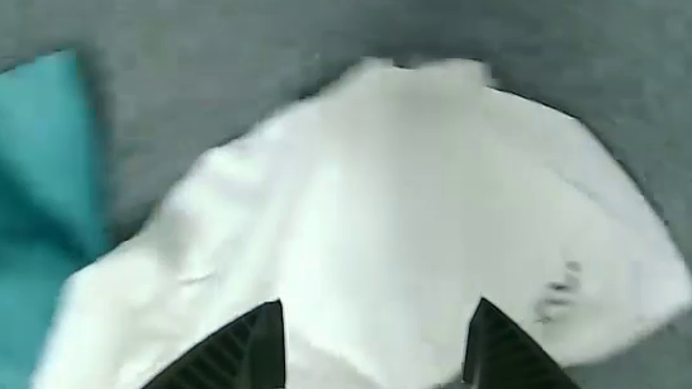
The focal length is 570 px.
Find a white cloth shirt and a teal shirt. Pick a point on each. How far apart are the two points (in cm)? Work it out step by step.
White cloth shirt: at (402, 195), depth ~ 24.1 cm
Teal shirt: at (8, 175), depth ~ 25.1 cm
Gap in the image plane ~ 17.1 cm
Depth gap = 25.1 - 24.1 = 1.0 cm
Straight-line distance = sqrt(gap in the image plane**2 + depth gap**2) = sqrt(17.1**2 + 1.0**2) = 17.1 cm
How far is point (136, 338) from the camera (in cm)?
23.1
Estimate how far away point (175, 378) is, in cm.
10.2
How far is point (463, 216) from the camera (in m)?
0.244
